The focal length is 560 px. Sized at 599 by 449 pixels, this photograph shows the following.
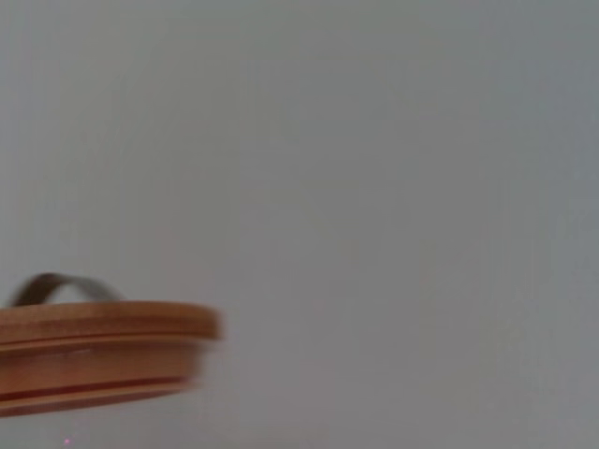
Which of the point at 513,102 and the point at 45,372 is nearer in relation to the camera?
the point at 45,372

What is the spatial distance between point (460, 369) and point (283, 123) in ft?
0.70

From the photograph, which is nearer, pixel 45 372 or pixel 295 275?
pixel 45 372

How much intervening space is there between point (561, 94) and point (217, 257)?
0.852 ft

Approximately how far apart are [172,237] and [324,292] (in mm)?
128

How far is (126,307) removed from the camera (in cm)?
21.1

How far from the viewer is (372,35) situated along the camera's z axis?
0.41 m

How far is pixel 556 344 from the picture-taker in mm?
339

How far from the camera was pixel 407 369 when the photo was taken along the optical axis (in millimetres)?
360

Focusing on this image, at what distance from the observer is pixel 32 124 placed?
486 mm

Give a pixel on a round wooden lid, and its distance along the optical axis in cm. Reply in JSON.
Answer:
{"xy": [94, 355], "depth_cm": 20.6}

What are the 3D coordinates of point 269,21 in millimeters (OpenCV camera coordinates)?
(-28, -157, 437)

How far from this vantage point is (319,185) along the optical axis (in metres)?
0.41

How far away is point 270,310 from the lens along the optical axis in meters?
0.40

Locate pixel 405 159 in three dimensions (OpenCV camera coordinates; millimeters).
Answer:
(69, -46, 393)

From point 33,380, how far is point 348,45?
31.3 cm

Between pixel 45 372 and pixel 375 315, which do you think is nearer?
pixel 45 372

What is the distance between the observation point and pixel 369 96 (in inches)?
16.15
